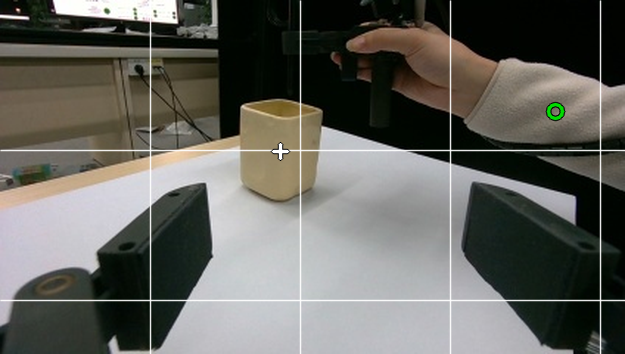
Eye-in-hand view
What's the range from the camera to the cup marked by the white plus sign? About 36.8 centimetres
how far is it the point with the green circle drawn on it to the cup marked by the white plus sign About 26.9 centimetres
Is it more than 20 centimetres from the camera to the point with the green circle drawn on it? Yes
